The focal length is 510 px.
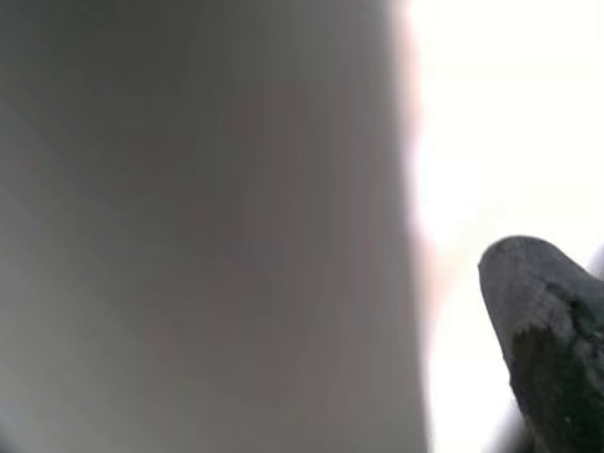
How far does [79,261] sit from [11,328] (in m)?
0.012

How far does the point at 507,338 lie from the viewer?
0.079m

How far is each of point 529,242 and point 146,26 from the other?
7.3cm

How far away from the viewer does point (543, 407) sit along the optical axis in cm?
7.0

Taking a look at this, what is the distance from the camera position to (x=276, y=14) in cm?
4.9

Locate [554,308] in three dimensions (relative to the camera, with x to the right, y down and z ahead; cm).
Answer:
(3.5, 1.1, 7.1)

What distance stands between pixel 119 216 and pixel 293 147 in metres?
0.021

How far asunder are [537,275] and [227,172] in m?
0.052

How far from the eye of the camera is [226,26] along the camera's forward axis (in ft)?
0.161

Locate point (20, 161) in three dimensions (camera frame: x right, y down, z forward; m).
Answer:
(-0.030, -0.007, 0.051)

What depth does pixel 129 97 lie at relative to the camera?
0.050m

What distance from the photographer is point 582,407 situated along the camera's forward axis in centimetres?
6.4

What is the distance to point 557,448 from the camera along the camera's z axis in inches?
2.64

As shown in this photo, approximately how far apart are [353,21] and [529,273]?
5.1cm

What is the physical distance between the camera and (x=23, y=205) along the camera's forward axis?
2.08 inches

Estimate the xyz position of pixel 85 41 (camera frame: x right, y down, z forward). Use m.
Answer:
(-0.021, -0.018, 0.048)

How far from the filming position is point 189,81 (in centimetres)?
5.0
